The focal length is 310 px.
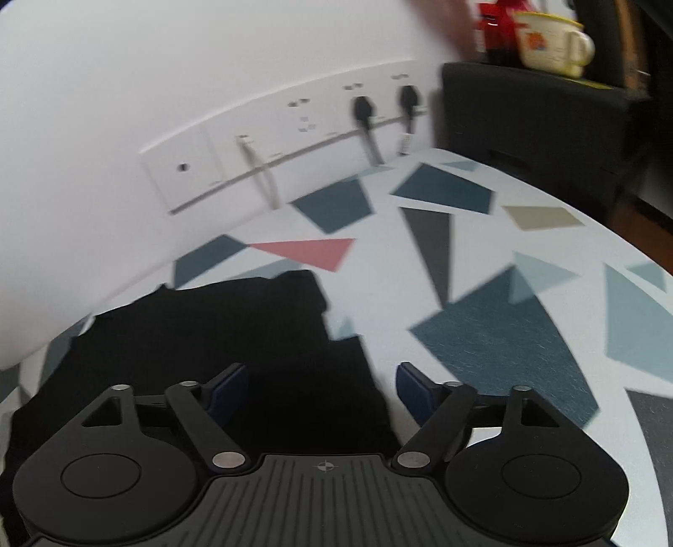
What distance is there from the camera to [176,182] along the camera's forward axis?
1.153 ft

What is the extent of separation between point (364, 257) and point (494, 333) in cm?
14.2

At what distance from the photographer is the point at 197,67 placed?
0.28m

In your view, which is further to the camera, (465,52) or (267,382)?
(465,52)

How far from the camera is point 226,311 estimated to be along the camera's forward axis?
0.28m

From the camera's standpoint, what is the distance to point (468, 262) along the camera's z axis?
25.6cm

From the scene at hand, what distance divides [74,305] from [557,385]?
0.58 meters

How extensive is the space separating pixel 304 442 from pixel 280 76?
401 millimetres

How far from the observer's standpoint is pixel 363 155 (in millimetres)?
440

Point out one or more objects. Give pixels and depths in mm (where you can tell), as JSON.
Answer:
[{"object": "cream mug", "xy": [551, 38]}, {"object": "white socket strip", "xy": [277, 147], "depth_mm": 381}, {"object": "dark cabinet", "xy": [533, 126], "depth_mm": 281}]

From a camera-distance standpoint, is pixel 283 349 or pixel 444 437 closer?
pixel 444 437

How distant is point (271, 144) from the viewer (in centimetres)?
37.5

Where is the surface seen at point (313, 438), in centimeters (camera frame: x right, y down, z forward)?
(-0.5, 7.9, 15.9)

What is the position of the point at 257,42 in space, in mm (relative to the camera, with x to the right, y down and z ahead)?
(-81, -313, 290)

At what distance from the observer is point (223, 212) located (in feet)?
1.32

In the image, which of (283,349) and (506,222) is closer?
(283,349)

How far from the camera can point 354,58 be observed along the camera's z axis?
346mm

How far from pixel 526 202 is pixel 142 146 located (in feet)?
1.53
